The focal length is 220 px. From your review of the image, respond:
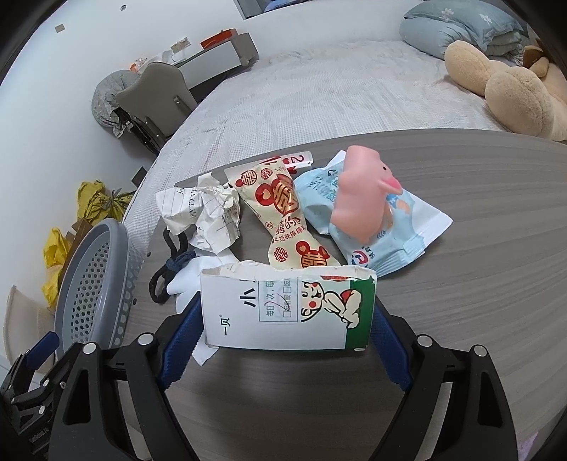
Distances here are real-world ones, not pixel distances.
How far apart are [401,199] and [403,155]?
9.2cm

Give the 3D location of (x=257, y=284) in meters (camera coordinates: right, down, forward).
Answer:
(-0.012, 0.018, 0.092)

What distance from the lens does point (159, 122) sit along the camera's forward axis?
1.02 metres

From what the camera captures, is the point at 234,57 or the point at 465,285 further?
the point at 234,57

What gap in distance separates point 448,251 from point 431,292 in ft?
0.11

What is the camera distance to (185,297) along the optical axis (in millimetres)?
158

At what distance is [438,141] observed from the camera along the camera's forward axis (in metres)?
0.17

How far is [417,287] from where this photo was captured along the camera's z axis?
115 millimetres

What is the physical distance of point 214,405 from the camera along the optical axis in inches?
4.46

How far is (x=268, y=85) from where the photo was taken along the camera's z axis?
0.70m

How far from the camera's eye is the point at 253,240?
17.7cm

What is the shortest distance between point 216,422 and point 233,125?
25.56 inches

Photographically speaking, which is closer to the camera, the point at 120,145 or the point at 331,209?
the point at 331,209

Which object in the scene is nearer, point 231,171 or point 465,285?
point 465,285

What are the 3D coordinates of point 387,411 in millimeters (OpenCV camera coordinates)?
(57, 94, 83)

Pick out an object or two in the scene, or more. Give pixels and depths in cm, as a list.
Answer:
- pink toy pig [361,192]: 9.5 cm
- red-patterned snack wrapper [284,213]: 13.5 cm
- torn white-and-green carton [287,309]: 9.2 cm
- grey wooden table [461,284]: 10.4 cm
- blue wipes pack [390,241]: 11.2 cm

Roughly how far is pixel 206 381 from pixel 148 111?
1404 millimetres

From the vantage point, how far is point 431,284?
0.369 feet
